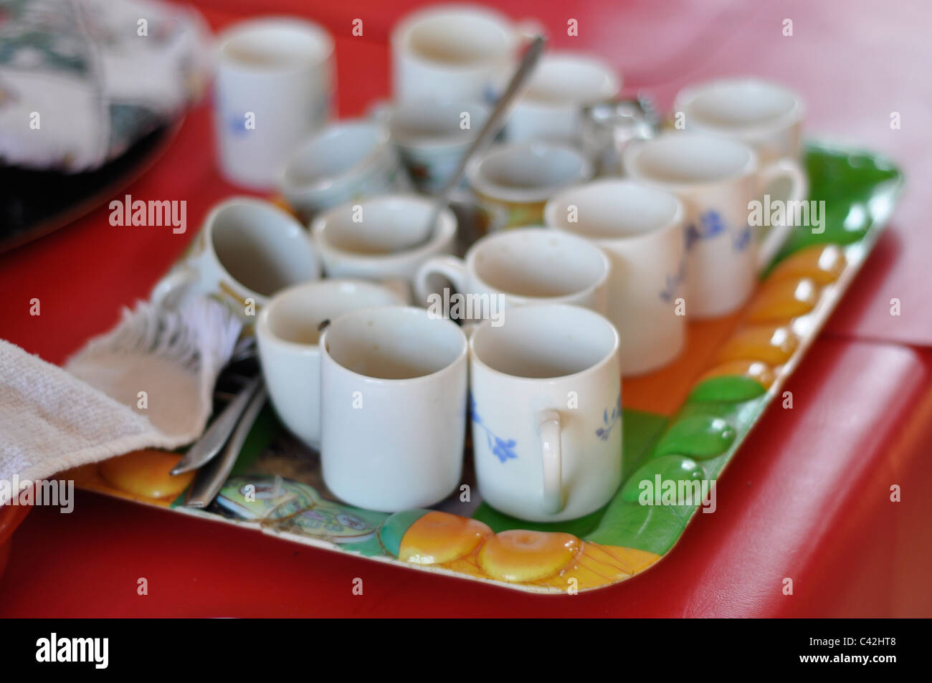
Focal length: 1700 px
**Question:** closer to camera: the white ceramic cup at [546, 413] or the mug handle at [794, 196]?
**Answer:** The white ceramic cup is closer.

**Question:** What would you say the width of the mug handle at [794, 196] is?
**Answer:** roughly 2.3 cm

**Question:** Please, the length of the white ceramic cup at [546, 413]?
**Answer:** I'd put the white ceramic cup at [546, 413] at 8.3 cm.

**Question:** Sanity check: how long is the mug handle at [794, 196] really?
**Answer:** About 5.6 cm, I think.

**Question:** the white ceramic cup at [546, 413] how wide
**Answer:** I'd estimate 5.7 cm.

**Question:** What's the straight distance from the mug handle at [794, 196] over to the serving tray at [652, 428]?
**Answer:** My estimate is 17.4 cm.

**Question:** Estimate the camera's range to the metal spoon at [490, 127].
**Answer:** Around 80.2 cm.

